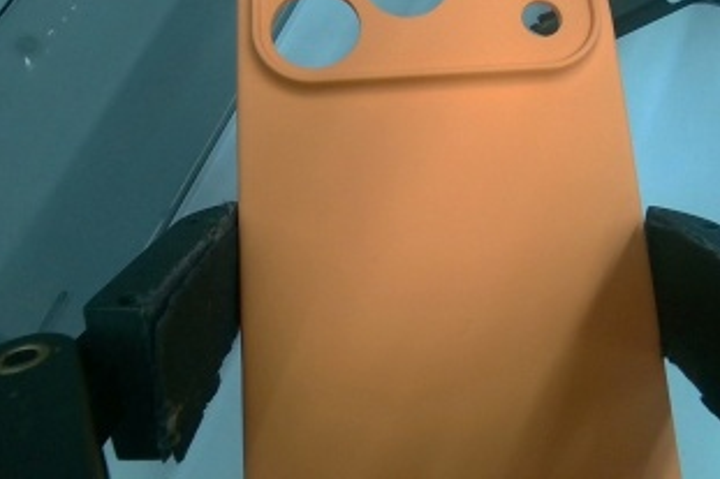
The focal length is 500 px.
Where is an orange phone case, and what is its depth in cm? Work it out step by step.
Location: (450, 348)
Edges: (241, 201), (637, 201)
Span in pixels = 637 - 241 = 396 px
True span ≈ 7.1 cm
Depth = focal length × true span / span in pixels = 500 × 7.1 / 396 = 9.0 cm
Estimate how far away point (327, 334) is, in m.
0.085
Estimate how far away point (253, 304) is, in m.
0.086
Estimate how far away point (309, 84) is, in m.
0.092
